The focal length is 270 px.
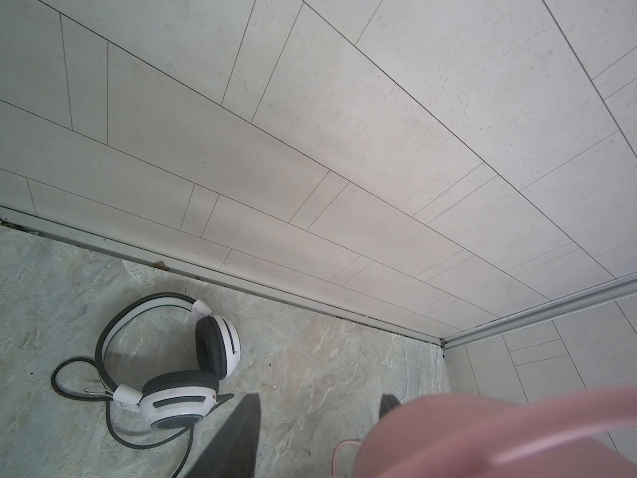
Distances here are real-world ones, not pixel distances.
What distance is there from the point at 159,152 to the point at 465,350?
3.216ft

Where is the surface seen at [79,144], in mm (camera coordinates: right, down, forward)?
(-315, -117, 361)

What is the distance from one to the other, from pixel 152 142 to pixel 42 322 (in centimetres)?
29.4

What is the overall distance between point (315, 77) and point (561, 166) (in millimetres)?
367

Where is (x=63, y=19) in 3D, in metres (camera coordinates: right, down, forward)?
(-0.239, -0.193, 0.264)

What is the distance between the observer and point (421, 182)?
41.1 cm

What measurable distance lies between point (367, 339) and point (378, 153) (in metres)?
0.50

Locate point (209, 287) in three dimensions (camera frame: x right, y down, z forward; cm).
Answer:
(-22.3, 9.3, 54.2)

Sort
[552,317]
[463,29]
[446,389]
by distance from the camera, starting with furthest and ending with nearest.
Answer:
1. [446,389]
2. [552,317]
3. [463,29]

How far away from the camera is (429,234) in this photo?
50.5 centimetres

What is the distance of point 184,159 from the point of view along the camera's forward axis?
38.1cm

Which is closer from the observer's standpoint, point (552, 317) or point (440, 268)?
point (440, 268)

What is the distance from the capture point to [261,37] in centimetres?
27.5

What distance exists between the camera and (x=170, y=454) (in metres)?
0.38

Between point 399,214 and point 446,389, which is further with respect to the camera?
point 446,389

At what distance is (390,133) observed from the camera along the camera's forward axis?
351 millimetres

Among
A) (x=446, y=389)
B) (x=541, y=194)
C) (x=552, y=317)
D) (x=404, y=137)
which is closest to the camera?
(x=404, y=137)

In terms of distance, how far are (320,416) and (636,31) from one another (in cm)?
66.6

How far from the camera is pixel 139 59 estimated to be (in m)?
0.29

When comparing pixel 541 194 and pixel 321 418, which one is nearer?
pixel 541 194

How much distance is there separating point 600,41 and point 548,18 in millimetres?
65

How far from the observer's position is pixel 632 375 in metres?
0.56

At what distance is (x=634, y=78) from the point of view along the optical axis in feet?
0.98
